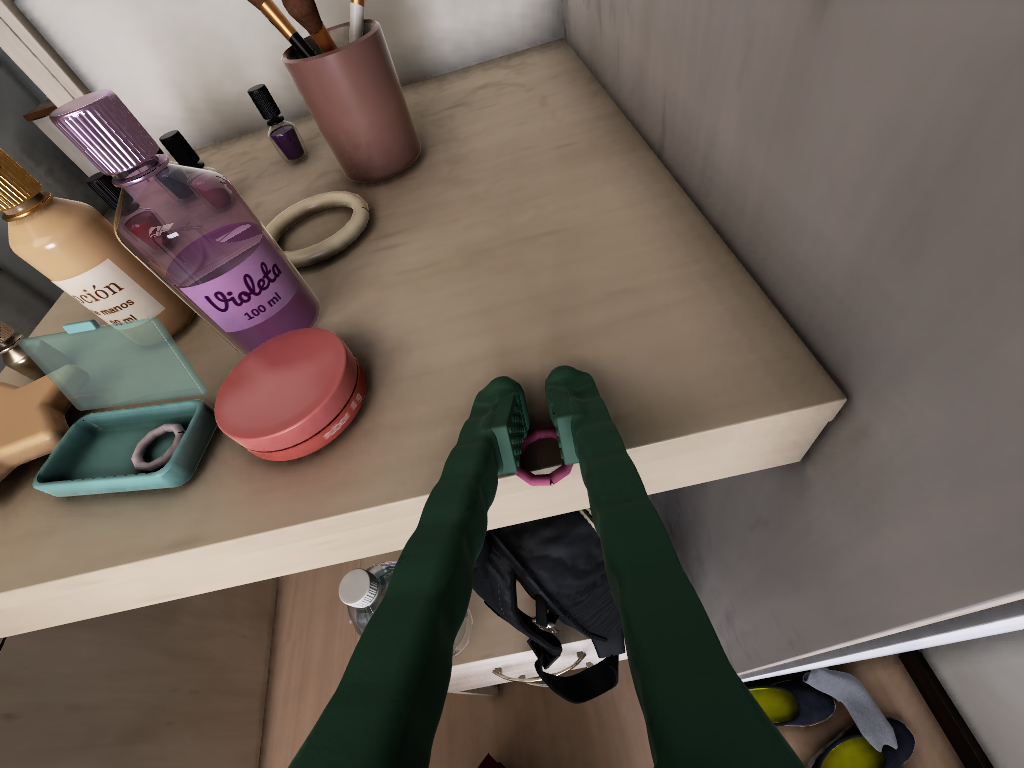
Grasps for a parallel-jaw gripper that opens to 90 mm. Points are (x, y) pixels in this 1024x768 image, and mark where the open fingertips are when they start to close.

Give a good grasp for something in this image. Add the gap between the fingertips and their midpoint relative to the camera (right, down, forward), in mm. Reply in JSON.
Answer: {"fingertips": [[225, 464], [369, 342]], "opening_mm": 86, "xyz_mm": [-102, 7, 209]}

